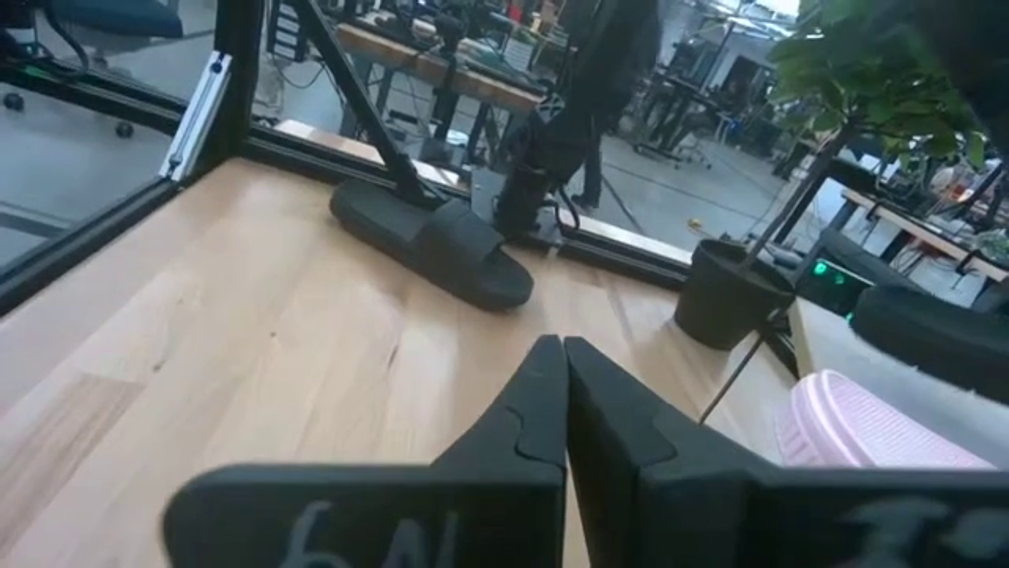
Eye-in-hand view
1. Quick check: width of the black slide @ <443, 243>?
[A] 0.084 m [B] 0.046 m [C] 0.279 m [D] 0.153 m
A
